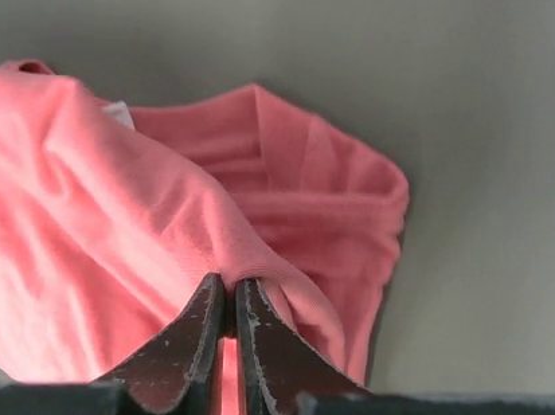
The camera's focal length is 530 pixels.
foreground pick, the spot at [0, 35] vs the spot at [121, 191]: The spot at [121, 191]
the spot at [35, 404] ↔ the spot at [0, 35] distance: 34.4 centimeters
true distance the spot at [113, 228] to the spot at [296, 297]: 7.3 centimeters
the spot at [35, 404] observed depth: 2.9 centimeters
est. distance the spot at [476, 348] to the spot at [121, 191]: 14.7 centimeters
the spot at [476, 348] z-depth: 20.4 centimeters
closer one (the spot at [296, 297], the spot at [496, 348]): The spot at [296, 297]
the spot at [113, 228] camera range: 18.2 centimeters
